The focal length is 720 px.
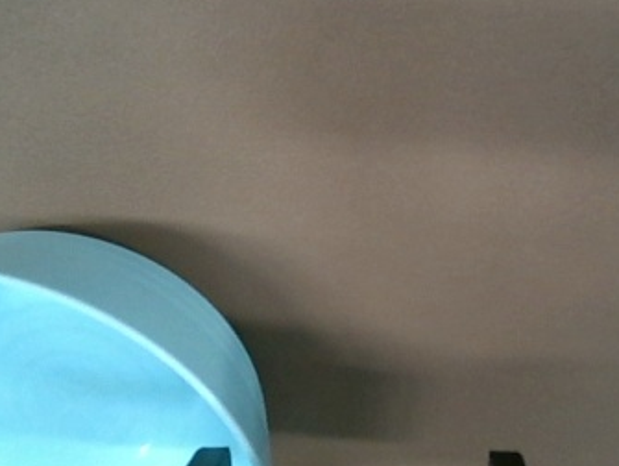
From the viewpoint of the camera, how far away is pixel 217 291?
179 mm

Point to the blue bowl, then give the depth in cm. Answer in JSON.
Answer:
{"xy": [2, 391], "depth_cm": 19.3}

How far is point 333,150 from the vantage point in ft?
0.53

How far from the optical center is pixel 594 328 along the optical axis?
0.17 m

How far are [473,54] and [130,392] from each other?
0.12m

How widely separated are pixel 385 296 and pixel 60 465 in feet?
0.33

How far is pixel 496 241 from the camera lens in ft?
0.54

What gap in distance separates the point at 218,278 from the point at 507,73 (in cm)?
8.3

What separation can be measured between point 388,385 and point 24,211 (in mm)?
97

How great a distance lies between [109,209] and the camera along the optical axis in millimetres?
174

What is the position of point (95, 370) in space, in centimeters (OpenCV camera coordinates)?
(-5.3, 3.4, 18.8)

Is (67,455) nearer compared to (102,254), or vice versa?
(102,254)

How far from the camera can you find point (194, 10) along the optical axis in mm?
155

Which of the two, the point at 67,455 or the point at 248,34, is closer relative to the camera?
the point at 248,34

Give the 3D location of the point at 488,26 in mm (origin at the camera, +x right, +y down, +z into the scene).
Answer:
(38, -44, 148)

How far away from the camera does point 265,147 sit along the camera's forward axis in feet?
0.54

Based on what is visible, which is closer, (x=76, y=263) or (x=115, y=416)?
(x=76, y=263)

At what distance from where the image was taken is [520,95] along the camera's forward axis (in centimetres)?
15.3
